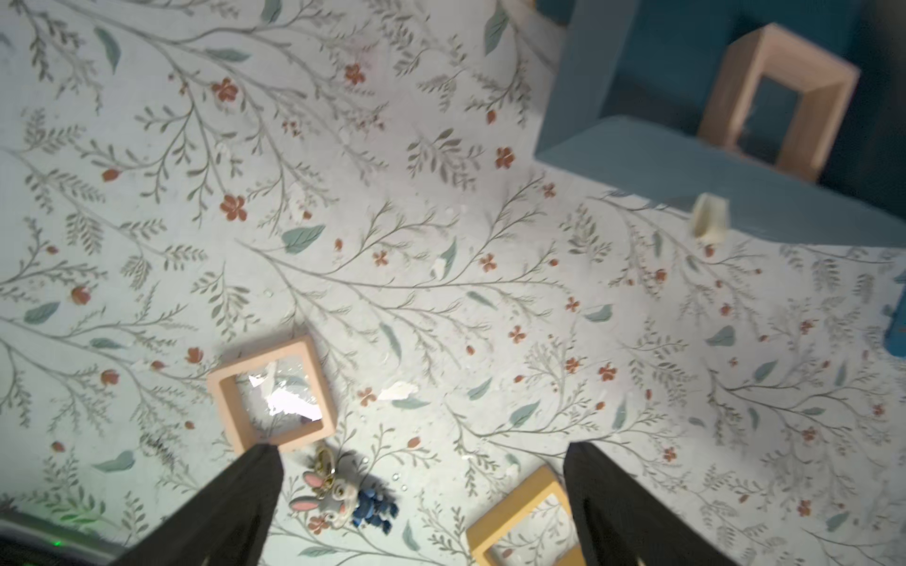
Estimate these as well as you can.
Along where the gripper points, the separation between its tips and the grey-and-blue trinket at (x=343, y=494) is 7.5 centimeters.
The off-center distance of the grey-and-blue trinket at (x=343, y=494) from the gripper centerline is 6.2 centimeters left.
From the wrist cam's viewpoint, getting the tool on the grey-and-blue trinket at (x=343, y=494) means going down.
